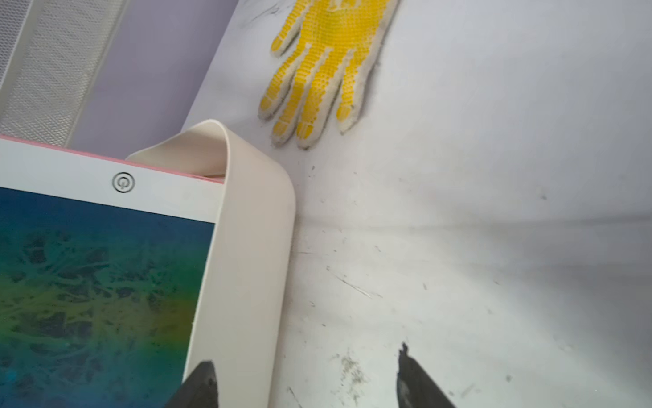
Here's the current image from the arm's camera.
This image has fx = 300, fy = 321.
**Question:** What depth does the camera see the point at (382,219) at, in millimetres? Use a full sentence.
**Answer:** The point at (382,219) appears at a camera distance of 198 mm.

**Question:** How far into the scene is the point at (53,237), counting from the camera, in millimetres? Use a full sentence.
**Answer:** Measured from the camera, the point at (53,237) is 174 mm away.

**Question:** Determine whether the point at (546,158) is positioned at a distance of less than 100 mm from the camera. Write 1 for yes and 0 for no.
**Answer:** 0

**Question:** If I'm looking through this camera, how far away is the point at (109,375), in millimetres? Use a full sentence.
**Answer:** The point at (109,375) appears at a camera distance of 183 mm.

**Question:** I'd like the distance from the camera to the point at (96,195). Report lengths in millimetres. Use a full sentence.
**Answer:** From the lens, the point at (96,195) is about 184 mm away.

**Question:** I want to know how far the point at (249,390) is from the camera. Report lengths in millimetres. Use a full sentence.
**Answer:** The distance from the camera to the point at (249,390) is 196 mm.

